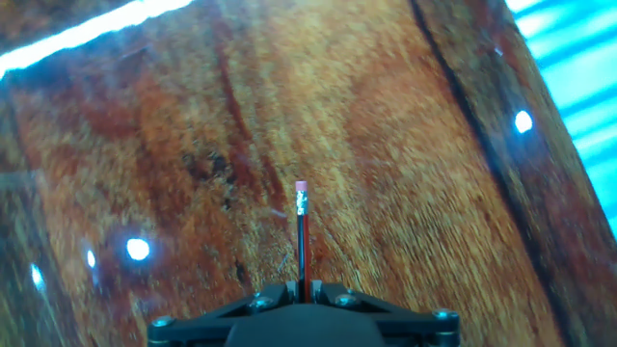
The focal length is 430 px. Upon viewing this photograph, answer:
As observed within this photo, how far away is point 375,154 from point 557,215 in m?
0.141

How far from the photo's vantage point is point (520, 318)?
0.327 m

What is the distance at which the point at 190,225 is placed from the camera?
1.141ft

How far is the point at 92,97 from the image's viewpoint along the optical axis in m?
0.354

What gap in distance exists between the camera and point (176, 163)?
1.143 ft

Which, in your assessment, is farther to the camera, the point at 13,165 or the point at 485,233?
the point at 13,165

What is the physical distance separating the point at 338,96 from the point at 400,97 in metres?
0.047

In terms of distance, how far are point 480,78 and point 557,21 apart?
0.228ft

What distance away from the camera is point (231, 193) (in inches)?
13.58

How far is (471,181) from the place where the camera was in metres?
0.330

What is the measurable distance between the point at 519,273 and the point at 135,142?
31.3 centimetres

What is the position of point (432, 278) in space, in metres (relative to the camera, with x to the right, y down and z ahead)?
(0.092, 0.083, 0.332)

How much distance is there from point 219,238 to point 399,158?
15.5 centimetres

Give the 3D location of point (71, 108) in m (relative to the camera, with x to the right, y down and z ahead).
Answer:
(-0.194, -0.049, 0.355)

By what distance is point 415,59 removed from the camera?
1.093ft

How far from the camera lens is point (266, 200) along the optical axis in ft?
1.125

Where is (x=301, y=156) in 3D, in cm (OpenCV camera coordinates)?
(-0.8, -1.0, 34.0)

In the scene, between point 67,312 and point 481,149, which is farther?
point 67,312

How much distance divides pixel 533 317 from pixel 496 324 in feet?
0.089

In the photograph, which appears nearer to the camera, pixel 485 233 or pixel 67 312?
pixel 485 233

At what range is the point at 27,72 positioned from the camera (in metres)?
0.358
